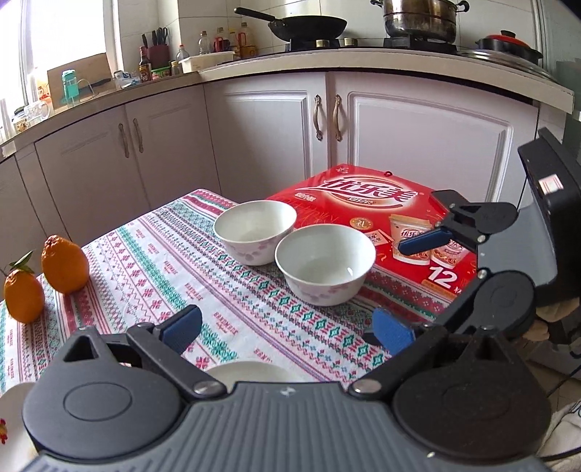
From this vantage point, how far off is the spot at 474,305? about 131 millimetres
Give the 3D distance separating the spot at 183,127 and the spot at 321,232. about 981 millimetres
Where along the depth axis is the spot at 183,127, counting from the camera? about 1030 millimetres
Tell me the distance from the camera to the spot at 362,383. about 58 millimetres
